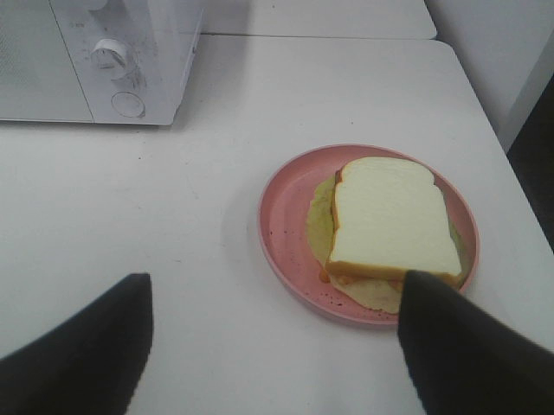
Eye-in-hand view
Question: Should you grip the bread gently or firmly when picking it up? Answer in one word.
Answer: Gently

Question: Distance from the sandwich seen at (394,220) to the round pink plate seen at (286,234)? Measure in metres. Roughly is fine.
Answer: 0.11 metres

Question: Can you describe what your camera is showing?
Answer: A sandwich made with white bread sits on a round pink plate on a pale surface, with part of a grey appliance with round knobs behind it and two dark, blurry gripper fingers in the foreground.

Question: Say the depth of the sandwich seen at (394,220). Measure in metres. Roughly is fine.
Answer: 0.38 metres

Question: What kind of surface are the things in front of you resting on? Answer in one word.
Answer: Table

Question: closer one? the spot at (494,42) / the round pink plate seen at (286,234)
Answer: The round pink plate seen at (286,234)

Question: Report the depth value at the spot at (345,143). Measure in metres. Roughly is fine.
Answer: 0.53 metres

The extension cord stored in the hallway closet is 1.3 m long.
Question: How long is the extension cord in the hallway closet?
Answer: The extension cord is 1.3 m long.

